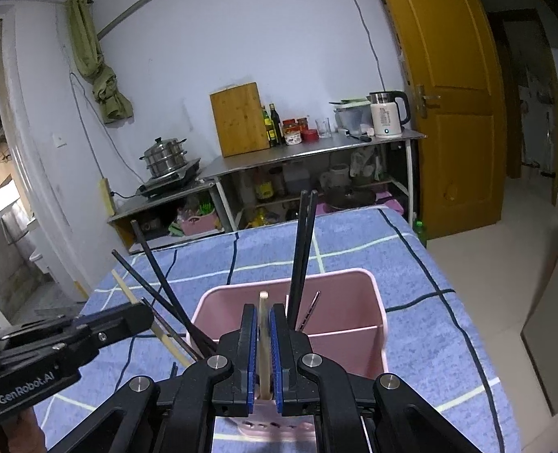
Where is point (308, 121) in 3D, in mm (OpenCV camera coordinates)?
(190, -663, 1483)

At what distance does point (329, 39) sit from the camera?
1232mm

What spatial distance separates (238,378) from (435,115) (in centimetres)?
151.4

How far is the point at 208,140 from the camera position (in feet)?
5.084

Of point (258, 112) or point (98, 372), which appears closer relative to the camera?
point (98, 372)

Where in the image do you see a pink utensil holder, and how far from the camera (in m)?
(344, 302), 0.206 m

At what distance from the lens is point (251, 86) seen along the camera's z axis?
1.351 metres

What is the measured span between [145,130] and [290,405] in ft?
6.077

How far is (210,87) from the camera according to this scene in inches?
54.66

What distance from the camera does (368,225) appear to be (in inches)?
19.43

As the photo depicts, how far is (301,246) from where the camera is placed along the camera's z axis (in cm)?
12.9

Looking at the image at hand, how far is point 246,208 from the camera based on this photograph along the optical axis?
157.5 cm

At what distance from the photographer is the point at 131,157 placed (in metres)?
1.556

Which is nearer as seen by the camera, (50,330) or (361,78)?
(50,330)

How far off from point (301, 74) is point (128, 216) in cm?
140.5

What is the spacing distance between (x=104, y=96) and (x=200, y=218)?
3.693 ft

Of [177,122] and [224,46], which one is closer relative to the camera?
[224,46]

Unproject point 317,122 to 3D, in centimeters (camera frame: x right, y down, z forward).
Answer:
(22.8, -61.1, 137.3)
